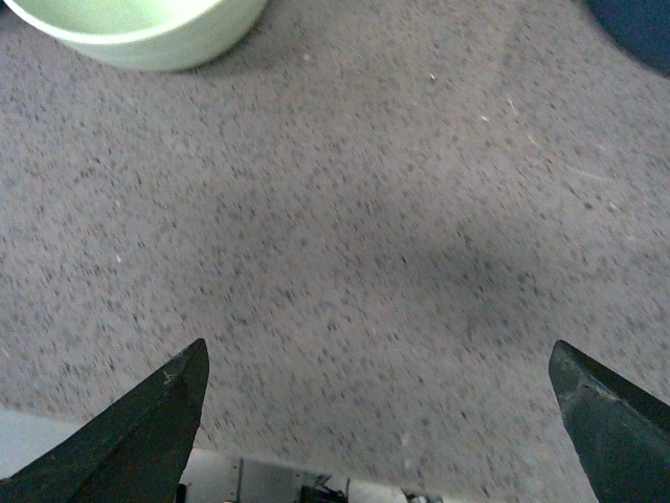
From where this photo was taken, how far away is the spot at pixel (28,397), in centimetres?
20.3 centimetres.
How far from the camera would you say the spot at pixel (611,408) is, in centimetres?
7.9 centimetres.
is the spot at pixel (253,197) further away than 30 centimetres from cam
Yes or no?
No.
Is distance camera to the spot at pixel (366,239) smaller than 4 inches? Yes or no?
No.
